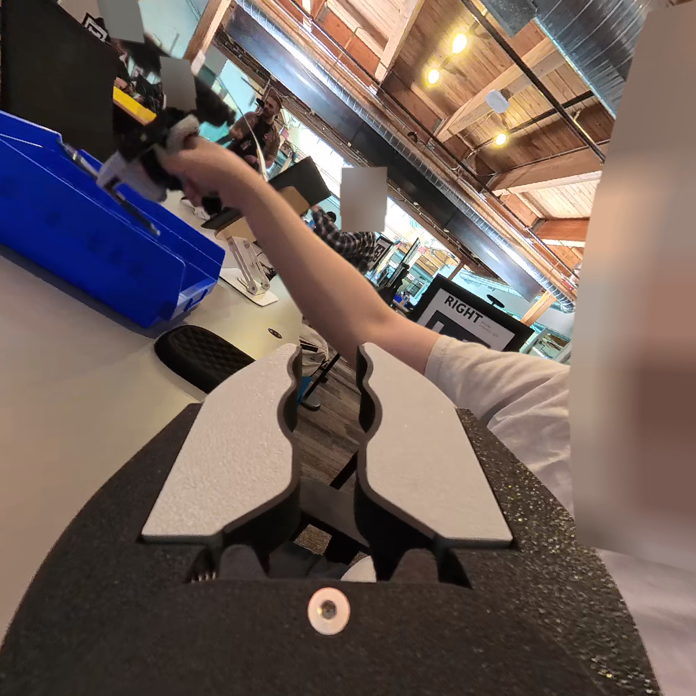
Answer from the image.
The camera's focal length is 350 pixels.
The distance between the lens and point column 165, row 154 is 42 cm.
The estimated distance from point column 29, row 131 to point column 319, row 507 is 66 cm.
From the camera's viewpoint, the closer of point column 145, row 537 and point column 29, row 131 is point column 145, row 537.
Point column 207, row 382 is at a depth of 39 cm.
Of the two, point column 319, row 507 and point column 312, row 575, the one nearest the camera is point column 312, row 575.
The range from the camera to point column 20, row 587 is 15 cm.
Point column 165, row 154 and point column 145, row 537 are 48 cm apart.
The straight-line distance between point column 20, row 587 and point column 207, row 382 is 25 cm.
